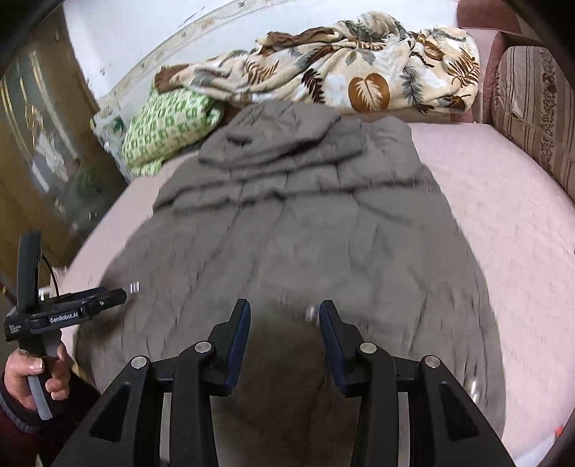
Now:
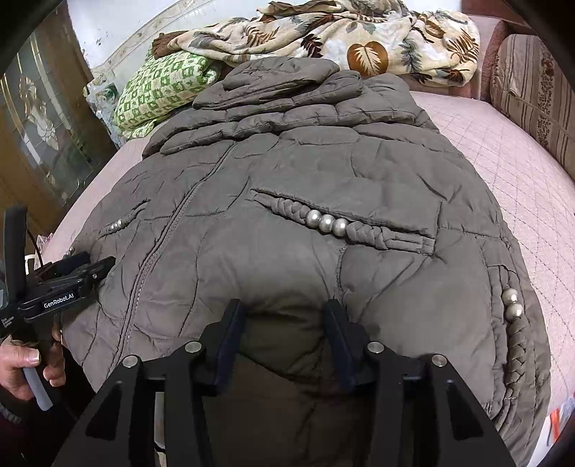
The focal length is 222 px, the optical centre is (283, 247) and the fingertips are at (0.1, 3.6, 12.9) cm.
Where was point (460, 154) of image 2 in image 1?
[456, 227]
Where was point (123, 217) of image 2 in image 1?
[140, 280]
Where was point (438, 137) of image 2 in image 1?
[438, 201]
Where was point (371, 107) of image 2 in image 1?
[373, 173]
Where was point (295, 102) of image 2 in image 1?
[297, 166]
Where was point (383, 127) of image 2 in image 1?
[383, 194]
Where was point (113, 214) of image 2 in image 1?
[130, 274]
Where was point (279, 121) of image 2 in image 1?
[282, 188]
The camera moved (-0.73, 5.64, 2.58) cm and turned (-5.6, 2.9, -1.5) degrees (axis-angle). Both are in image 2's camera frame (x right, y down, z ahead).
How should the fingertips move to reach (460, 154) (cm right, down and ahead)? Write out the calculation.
Same point in image 1: (456, 227)
Lens distortion: too large to triangulate
Depth ≈ 14.6 cm
Right of the camera ≈ 16.8 cm
Down from the camera ≈ -8.9 cm
Offset = (right, down, depth) - fingertips = (16.8, -8.9, 14.6) - (0.1, 3.6, 12.9) = (16.7, -12.5, 1.7) cm
Between the fingers? no
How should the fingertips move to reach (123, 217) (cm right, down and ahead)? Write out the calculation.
Same point in image 1: (140, 280)
Lens distortion: too large to triangulate
Depth ≈ 21.3 cm
Right of the camera ≈ -19.3 cm
Down from the camera ≈ -3.6 cm
Offset = (right, down, depth) - fingertips = (-19.3, -3.6, 21.3) - (0.1, 3.6, 12.9) = (-19.4, -7.2, 8.4) cm
Between the fingers? no
